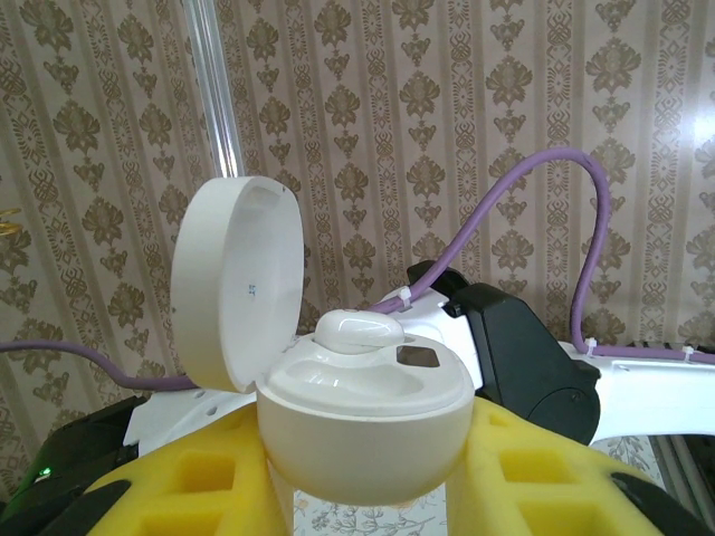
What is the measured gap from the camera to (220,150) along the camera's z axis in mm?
863

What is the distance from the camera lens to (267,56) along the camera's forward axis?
0.800 m

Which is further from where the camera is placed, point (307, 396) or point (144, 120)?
point (144, 120)

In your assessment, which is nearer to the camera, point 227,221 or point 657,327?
point 227,221

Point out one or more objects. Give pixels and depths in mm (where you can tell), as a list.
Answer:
- white egg-shaped charging case (363, 429): 62 mm
- lid (236, 284)

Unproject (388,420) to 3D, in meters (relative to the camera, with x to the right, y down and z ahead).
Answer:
(0.004, 0.022, 0.062)

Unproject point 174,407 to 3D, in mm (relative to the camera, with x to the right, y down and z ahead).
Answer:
(-95, 70, 219)

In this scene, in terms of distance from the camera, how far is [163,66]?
2.465 ft

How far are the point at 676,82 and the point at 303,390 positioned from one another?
2.436 ft

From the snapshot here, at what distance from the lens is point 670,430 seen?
31.9cm

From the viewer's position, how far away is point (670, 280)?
2.171ft

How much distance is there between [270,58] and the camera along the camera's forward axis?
799mm

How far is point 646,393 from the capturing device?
302 millimetres

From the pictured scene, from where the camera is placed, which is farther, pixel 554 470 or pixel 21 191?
pixel 21 191

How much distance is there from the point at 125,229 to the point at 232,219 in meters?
0.706

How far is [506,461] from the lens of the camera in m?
0.068

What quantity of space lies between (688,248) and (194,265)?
0.770 m

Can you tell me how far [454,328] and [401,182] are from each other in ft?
1.902
